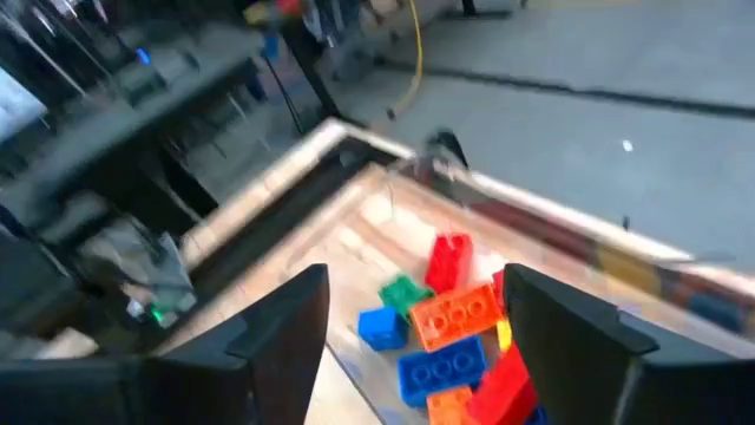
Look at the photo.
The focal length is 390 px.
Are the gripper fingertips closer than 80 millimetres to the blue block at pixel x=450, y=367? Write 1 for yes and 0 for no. 0
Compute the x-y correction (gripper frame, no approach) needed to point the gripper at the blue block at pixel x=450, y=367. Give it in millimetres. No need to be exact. right: 36 millimetres; down: 143 millimetres
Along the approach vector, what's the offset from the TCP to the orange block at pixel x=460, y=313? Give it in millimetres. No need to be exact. 148 millimetres
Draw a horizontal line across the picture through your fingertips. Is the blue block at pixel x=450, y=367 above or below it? below
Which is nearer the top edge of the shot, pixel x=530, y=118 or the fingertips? pixel x=530, y=118
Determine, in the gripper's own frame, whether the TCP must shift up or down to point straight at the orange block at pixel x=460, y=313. down
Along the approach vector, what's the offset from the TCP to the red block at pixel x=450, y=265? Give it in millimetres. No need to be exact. 203 millimetres
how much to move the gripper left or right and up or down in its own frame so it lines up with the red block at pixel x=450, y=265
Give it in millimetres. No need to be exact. right: 46 millimetres; down: 104 millimetres
